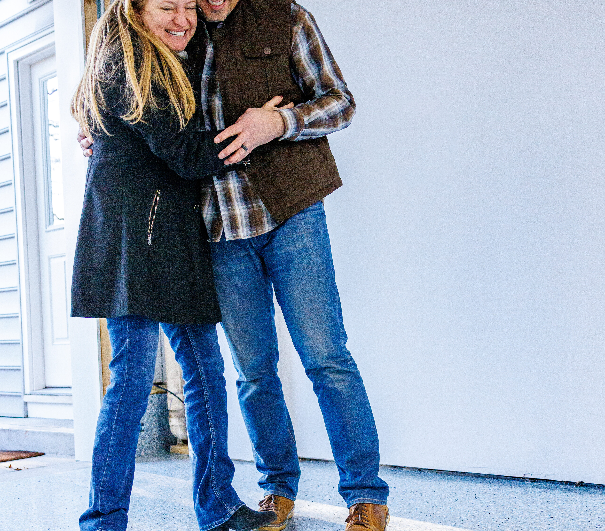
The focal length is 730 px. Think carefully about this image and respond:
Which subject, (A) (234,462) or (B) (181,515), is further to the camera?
(A) (234,462)

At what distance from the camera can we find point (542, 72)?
2.15 meters

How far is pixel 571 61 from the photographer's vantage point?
2.10 meters

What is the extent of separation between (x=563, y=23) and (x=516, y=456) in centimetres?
128

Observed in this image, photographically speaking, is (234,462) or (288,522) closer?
(288,522)

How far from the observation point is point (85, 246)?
166cm

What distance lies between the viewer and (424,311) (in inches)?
94.3

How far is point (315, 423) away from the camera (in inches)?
105

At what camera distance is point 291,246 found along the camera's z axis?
5.73 feet

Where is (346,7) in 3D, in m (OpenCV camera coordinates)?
(0.16, -0.91, 2.60)

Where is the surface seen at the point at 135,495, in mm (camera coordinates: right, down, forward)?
(-536, 741, 2339)

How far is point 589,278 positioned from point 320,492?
1.02 m

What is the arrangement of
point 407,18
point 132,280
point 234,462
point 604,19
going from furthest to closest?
point 234,462
point 407,18
point 604,19
point 132,280

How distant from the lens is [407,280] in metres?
2.44

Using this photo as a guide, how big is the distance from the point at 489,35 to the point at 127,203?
1267 millimetres

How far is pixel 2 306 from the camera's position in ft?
14.8

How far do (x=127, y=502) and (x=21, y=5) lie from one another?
3.55 meters

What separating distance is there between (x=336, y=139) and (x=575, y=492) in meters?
1.40

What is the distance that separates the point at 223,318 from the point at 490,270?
2.94 feet

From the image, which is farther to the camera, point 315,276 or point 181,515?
point 181,515

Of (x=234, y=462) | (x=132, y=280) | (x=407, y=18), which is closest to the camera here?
(x=132, y=280)

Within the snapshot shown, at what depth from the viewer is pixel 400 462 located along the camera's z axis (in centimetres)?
244

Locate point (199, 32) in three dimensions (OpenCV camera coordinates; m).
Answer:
(-0.25, -0.58, 1.83)
